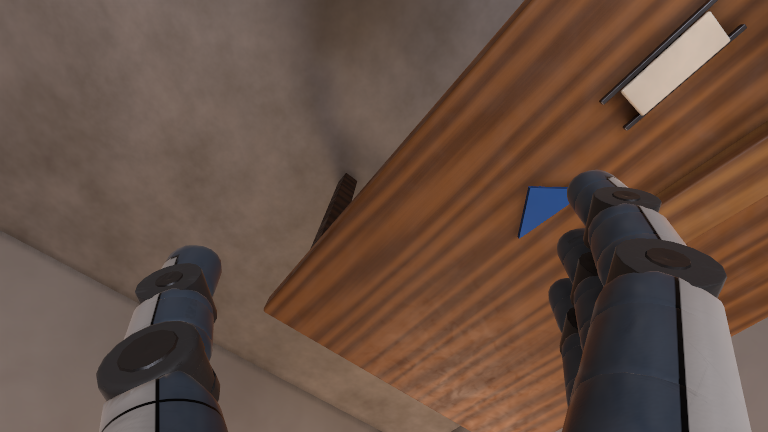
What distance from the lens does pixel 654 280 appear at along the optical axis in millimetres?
61

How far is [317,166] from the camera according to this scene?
140.0cm

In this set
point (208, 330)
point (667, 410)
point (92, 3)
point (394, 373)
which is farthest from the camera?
point (92, 3)

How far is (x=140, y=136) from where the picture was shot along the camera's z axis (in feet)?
4.488

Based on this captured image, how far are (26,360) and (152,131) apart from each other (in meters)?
1.030

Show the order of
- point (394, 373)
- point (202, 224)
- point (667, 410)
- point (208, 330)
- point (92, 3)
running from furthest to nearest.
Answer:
1. point (202, 224)
2. point (92, 3)
3. point (394, 373)
4. point (208, 330)
5. point (667, 410)

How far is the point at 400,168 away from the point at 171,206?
134.6 centimetres

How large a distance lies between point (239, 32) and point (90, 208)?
1.069m

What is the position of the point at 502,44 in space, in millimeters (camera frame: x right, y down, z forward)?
(168, -244, 485)

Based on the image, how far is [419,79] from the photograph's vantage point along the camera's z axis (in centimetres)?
123.5

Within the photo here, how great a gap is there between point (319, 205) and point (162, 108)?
0.702 metres

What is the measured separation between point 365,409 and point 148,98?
6.552ft

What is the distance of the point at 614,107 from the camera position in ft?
1.699

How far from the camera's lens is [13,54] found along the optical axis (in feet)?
4.081

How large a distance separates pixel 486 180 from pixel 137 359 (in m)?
0.558

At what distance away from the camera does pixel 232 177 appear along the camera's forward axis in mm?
1435

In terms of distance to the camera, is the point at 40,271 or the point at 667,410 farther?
the point at 40,271

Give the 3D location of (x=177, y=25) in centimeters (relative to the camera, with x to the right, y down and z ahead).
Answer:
(-71.6, -66.1, 118.2)

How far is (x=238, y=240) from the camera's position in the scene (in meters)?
1.578

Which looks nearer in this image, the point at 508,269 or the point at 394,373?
the point at 508,269

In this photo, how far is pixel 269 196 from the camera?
1.470 m

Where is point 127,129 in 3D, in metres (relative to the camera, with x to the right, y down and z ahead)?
(-1.021, -0.344, 1.357)

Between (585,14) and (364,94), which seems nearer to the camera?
(585,14)
